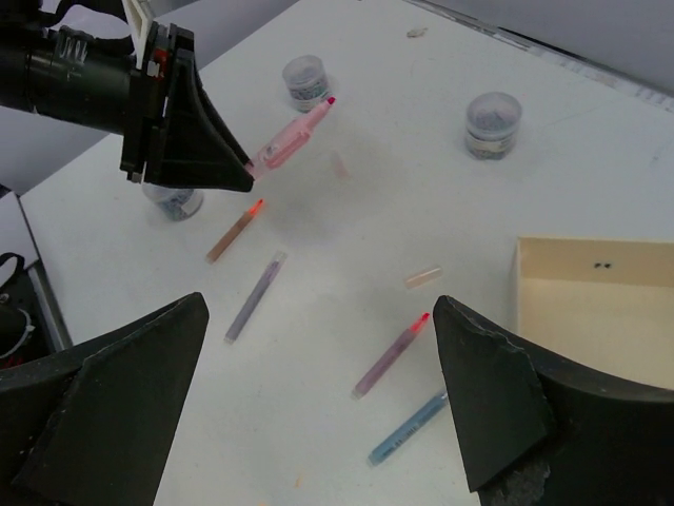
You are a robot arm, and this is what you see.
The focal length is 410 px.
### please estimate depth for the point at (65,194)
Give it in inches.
25.8in.

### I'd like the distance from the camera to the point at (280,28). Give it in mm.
735mm.

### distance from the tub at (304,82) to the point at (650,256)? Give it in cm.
44.7cm.

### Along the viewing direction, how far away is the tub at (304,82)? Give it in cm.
56.2cm.

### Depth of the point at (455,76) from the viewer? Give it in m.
0.568m.

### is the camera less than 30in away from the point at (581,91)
Yep.

